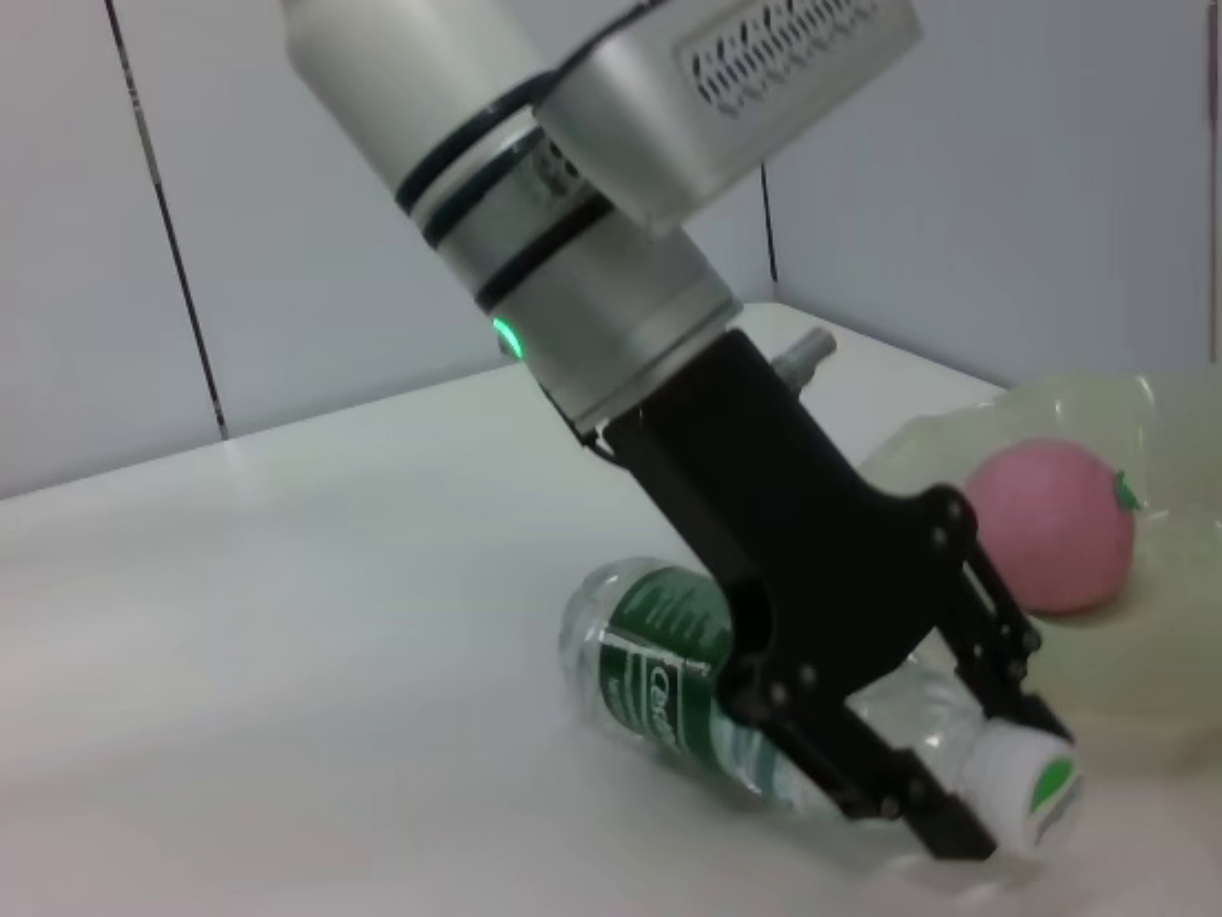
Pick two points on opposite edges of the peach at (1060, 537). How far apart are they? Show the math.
Real span ≈ 6.5 cm
Endpoints: (1023, 443), (1089, 609)
Apparent span = √((1089 - 1023)² + (609 - 443)²) = 179 px
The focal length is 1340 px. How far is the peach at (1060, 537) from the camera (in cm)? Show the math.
Depth = focal length · real span / apparent span = 1340 · 6.5 / 179 = 48.7 cm
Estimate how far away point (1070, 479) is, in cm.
49.2
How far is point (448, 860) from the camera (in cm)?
43.5
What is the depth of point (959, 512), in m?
0.354
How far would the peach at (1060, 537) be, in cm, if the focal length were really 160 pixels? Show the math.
Depth = focal length · real span / apparent span = 160 · 6.5 / 179 = 5.8 cm
